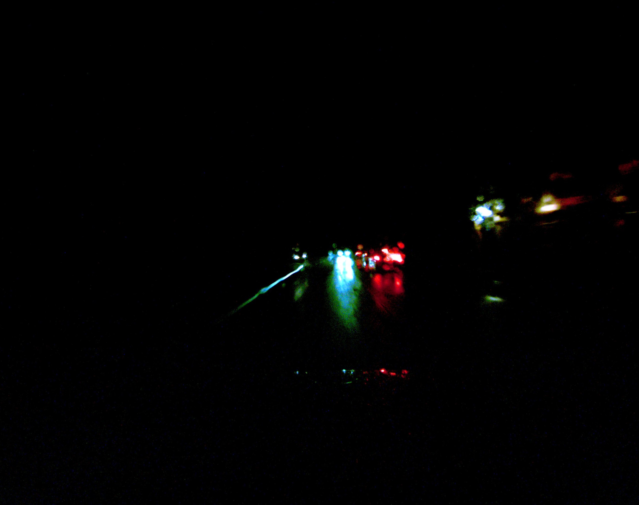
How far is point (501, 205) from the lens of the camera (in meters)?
18.2

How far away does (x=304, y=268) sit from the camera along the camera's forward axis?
73.7ft

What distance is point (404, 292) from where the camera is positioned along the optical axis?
331 inches

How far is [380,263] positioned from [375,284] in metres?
5.81

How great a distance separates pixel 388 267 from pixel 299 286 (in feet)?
24.3

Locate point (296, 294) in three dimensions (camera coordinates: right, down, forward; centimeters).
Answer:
(-96, 159, 902)

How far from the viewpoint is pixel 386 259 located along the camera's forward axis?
51.4 feet

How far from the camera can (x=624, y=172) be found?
14.9 metres

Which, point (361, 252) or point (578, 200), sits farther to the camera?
point (361, 252)

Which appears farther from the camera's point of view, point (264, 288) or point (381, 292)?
point (264, 288)

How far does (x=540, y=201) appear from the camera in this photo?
54.4ft

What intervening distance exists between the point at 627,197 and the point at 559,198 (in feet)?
10.7

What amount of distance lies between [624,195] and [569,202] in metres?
2.63

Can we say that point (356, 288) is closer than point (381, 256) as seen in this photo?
Yes

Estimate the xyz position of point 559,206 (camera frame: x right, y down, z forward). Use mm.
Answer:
(17128, -3485, 16062)

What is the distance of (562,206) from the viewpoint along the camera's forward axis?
52.7 feet

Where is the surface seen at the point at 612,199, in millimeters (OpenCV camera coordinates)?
(19519, -3726, 15026)

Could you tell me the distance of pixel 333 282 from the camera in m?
11.7

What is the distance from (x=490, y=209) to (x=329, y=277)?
1851 centimetres

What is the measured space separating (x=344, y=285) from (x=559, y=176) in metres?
18.4

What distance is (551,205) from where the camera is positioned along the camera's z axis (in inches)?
644

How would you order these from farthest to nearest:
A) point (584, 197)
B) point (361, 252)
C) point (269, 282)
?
point (361, 252), point (584, 197), point (269, 282)

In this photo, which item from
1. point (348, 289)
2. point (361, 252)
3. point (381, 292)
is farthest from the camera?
point (361, 252)
